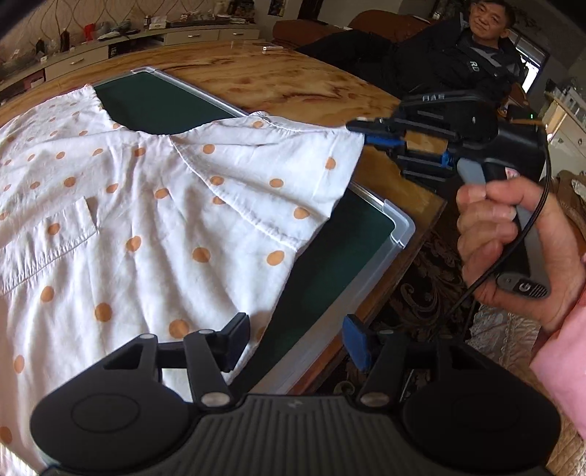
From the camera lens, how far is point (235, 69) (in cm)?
48.7

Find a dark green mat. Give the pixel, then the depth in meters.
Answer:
[330, 249], 0.224 meters

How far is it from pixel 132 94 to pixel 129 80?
93 millimetres

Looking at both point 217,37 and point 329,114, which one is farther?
point 217,37

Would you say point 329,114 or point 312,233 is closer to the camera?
point 312,233

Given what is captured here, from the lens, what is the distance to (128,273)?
0.159 m

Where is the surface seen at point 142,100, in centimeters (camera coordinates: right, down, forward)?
(-22.8, -22.8, 31.0)

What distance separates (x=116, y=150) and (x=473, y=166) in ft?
1.102

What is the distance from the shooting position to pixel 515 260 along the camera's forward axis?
0.143m

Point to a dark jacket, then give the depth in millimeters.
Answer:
[458,62], 765 millimeters

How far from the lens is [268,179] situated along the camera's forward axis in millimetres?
246

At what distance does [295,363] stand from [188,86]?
427 mm

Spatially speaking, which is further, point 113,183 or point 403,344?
point 113,183

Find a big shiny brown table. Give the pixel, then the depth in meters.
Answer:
(278, 81), 0.478 meters

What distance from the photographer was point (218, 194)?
220mm

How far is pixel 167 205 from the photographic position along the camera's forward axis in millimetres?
201

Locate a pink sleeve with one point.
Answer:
(564, 370)

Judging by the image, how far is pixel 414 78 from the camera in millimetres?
922

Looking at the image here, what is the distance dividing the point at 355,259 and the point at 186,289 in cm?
13.5

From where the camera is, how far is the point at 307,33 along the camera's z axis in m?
1.212

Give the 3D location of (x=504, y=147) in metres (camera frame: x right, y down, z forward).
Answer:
(0.167, -0.085, 0.158)
